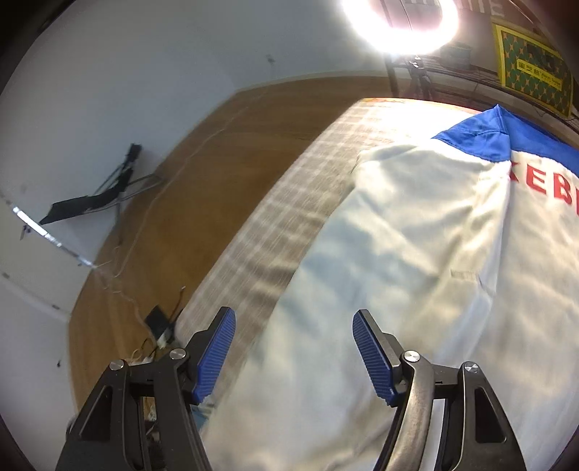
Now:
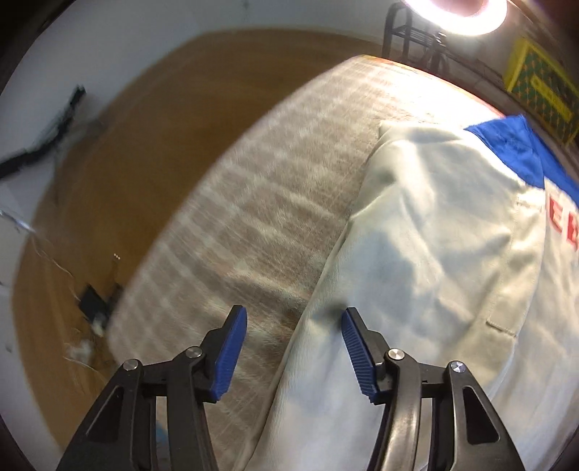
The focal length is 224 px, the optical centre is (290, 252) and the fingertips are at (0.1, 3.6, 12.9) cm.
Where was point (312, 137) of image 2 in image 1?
[322, 174]
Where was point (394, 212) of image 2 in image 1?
[352, 204]
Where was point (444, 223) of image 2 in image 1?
[404, 208]
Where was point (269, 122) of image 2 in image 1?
[294, 168]
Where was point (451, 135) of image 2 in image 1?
[409, 146]
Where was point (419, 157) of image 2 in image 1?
[381, 169]
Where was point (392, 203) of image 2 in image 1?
[350, 200]
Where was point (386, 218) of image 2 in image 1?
[345, 209]
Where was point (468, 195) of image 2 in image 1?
[427, 185]
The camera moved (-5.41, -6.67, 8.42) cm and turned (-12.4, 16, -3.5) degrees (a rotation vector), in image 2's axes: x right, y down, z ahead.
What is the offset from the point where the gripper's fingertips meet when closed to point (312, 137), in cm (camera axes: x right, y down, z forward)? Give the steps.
In image 1: (322, 174)
Lens distortion: large, but it mostly cancels out here
Without the rotation = (322, 174) rotated by (12.4, -16, 3.5) degrees = (266, 115)
Parallax in x = 266 - 312 = -46 px
Pixels from centre = 266 - 290 = -24 px
Depth = (focal length * move right - pixels from centre * move ahead) / parallax = (224 * (-5.41) - (-24) * 8.42) / (-46) = (-1211.84 - (-202.08)) / (-46) = -1009.76 / (-46) = 22.0 cm
Right of the camera ≈ 2.4 cm
Down from the camera ≈ -12.5 cm
From the fingertips = (right, down, depth) - fingertips = (2.4, -12.5, 22.0) - (0.1, 3.6, 12.9) = (2.3, -16.1, 9.1) cm
Would closing now pinch that exact spot? no
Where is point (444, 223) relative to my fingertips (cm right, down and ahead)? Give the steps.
In image 1: (404, 208)
Lens distortion: too large to triangulate
Depth ≈ 14.5 cm
Right of the camera ≈ 12.1 cm
Down from the camera ≈ -2.3 cm
From the fingertips = (right, down, depth) - fingertips = (12.1, -2.3, 14.5) - (0.1, 3.6, 12.9) = (12.0, -5.9, 1.6) cm
Would closing now pinch that exact spot? no
